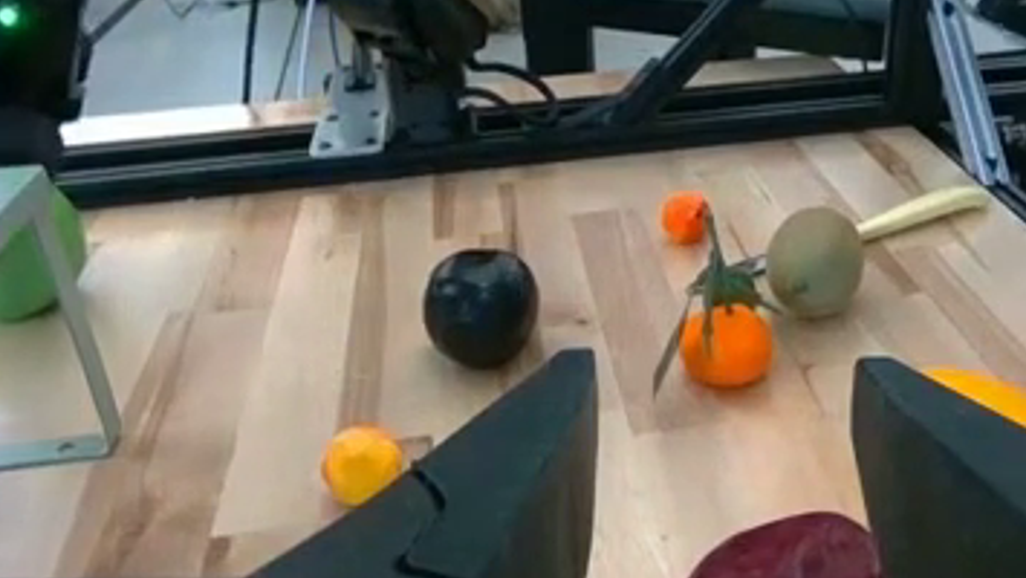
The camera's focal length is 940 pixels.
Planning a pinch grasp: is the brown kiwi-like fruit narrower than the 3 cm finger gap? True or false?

false

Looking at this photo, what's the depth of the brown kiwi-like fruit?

The depth is 48.3 cm.

